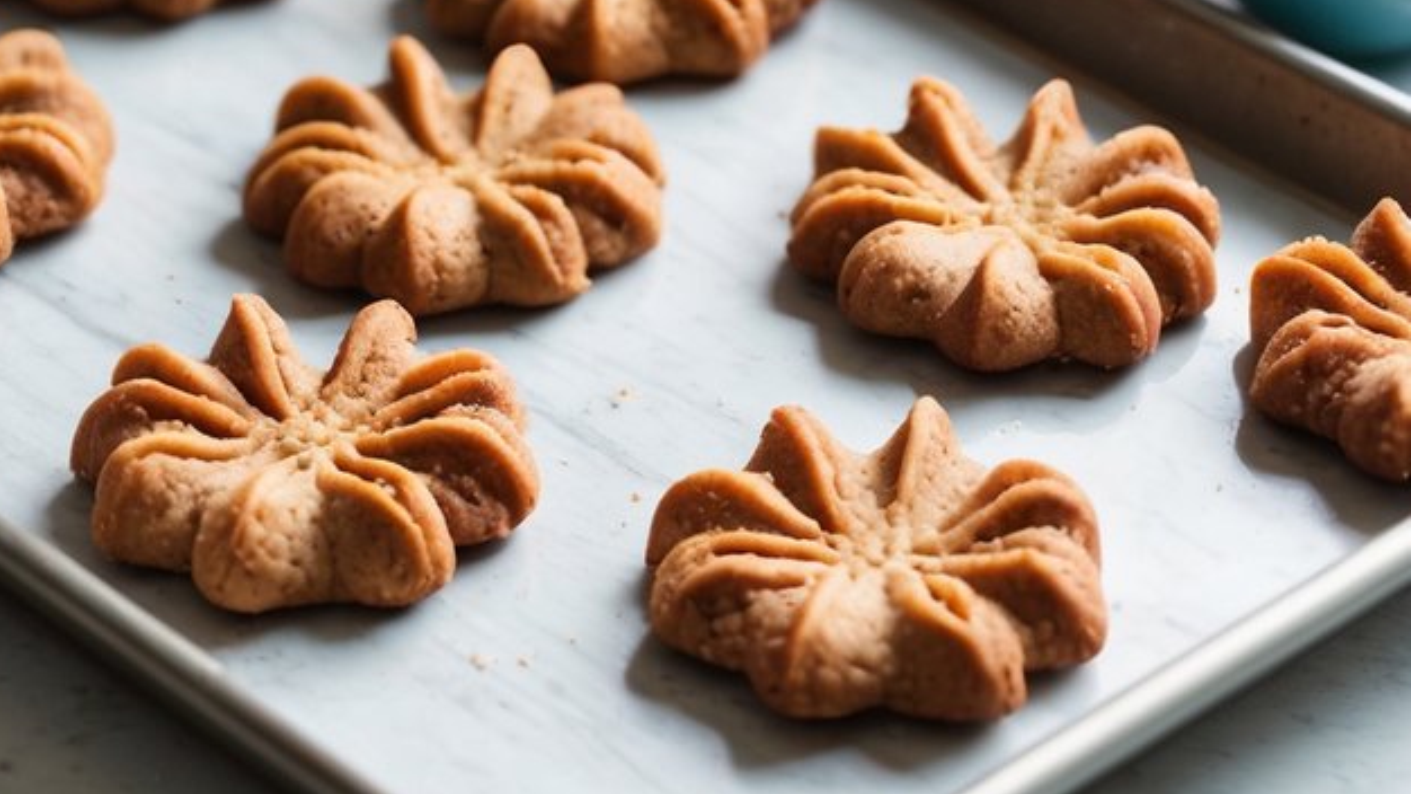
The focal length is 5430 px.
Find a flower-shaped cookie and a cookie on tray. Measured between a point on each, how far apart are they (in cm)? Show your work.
Flower-shaped cookie: at (877, 571), depth ≈ 85.4 cm
Cookie on tray: at (307, 461), depth ≈ 87.5 cm
Gap across the image ≈ 9.2 cm
Depth gap = 87.5 - 85.4 = 2.1 cm
Distance = sqrt(gap across the image^2 + depth gap^2) = sqrt(9.2^2 + 2.1^2) = 9.4 cm
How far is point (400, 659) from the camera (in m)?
0.857
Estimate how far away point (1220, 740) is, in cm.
85.3
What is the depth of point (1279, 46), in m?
0.960
